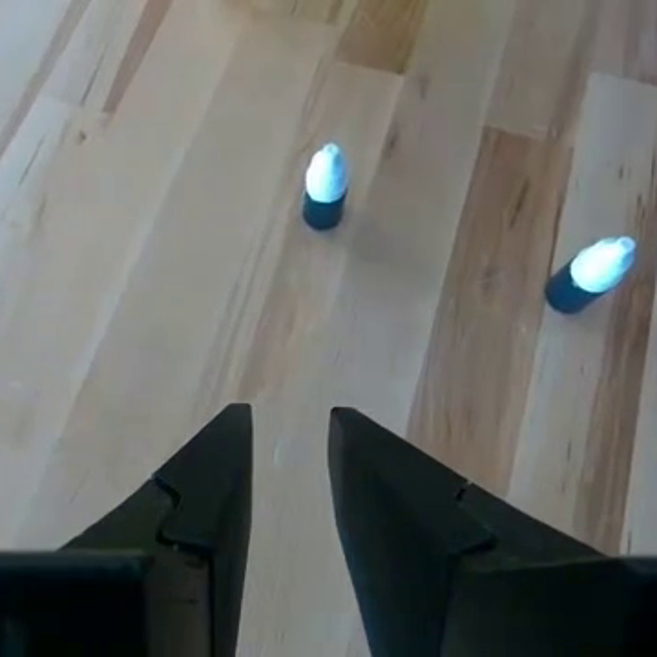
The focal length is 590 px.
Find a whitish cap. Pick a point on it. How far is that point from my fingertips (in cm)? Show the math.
Where the fingertips would meet: at (301, 438), depth ≈ 11.0 cm
Whitish cap: at (325, 179), depth ≈ 24.3 cm
Forward = object depth - fingertip depth = 24.3 - 11.0 = 13.3 cm
Right of the fingertips ≈ 2.2 cm
Down from the fingertips ≈ -8.3 cm
Total distance = √(forward² + right² + down²) = √(13.3² + 2.2² + (-8.3)²) = 15.8 cm
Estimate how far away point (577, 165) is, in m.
0.283
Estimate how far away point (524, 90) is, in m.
0.299
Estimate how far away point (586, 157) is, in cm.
28.5
